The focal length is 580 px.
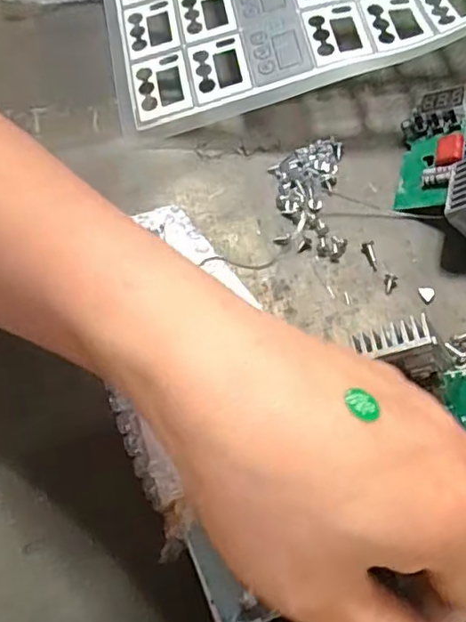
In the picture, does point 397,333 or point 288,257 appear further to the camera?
point 288,257

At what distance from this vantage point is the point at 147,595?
22.5cm

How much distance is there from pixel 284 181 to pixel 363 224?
0.152 ft

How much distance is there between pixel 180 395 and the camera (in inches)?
5.43

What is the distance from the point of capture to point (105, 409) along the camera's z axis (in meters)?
0.24

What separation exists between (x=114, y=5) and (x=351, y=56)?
0.15 m

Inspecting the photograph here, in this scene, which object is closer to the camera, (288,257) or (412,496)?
(412,496)

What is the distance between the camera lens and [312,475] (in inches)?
5.32

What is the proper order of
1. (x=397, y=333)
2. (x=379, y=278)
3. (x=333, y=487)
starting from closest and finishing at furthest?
1. (x=333, y=487)
2. (x=397, y=333)
3. (x=379, y=278)

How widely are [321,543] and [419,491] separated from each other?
1.05 inches

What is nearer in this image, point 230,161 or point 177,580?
point 177,580

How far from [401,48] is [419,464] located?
0.756 ft

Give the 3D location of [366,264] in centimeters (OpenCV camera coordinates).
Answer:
(6.6, -2.3, 28.2)

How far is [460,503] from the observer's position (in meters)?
0.14

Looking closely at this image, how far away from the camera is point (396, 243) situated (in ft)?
0.94

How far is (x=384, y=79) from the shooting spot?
336 mm

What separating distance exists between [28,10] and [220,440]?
0.33 meters

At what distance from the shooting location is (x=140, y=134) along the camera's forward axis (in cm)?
30.8

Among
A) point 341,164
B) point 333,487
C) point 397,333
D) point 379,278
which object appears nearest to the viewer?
point 333,487

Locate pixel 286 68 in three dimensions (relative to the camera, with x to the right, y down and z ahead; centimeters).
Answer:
(2.8, -12.5, 29.6)

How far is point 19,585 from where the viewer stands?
226mm

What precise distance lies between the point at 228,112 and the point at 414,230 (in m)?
0.11

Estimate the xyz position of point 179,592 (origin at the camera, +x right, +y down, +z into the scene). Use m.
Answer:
(-0.019, 0.104, 0.224)
